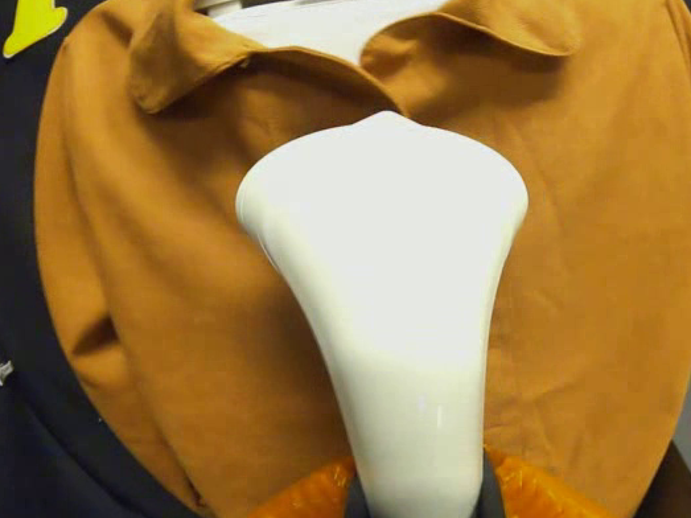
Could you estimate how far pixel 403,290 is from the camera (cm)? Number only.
10.4
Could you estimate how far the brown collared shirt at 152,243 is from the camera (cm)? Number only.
20.7
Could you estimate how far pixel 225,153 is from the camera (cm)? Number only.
19.3
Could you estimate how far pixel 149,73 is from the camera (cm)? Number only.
17.6
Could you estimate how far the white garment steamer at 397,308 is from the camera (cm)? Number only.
10.3
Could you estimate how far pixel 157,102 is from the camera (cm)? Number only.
18.2
